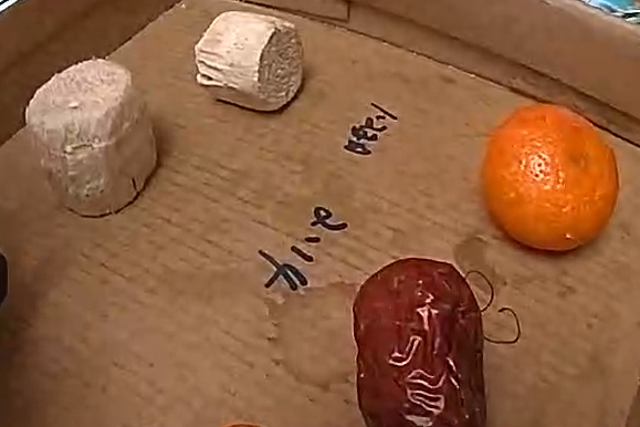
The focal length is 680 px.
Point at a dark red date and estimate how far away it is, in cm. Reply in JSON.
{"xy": [418, 321], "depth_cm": 12.4}
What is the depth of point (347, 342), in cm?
15.1
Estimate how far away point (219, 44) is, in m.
0.18
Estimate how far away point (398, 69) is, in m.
0.21
